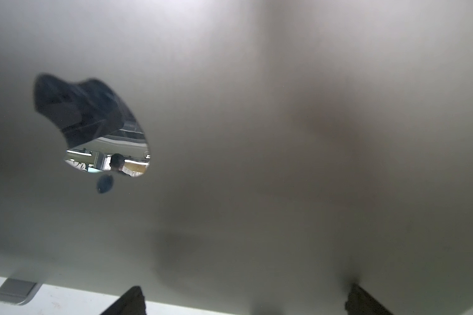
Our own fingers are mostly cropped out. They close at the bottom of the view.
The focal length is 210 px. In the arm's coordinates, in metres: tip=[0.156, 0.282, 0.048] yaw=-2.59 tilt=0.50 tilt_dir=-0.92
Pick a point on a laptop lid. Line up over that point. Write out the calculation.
Laptop lid: at (302, 154)
Where the gripper would land: (247, 285)
Gap right in the image ≈ 0.018 m
Gap up in the image ≈ 0.056 m
Image right, in the arm's axes = (cos(yaw), sin(yaw)) = (cos(-2.59), sin(-2.59)) = (-0.852, -0.524)
Image up, in the arm's axes = (-sin(yaw), cos(yaw)) = (0.524, -0.852)
Move = gap right × image right + gap up × image up = 0.018 × (-0.852, -0.524) + 0.056 × (0.524, -0.852) = (0.014, -0.057) m
Target = tip + move = (0.156, 0.282) + (0.014, -0.057) = (0.170, 0.225) m
Distance to move = √(0.014² + (-0.057)²) = 0.059 m
Lined up to begin with (within 0.02 m)? 0.059 ≥ 0.02, so no
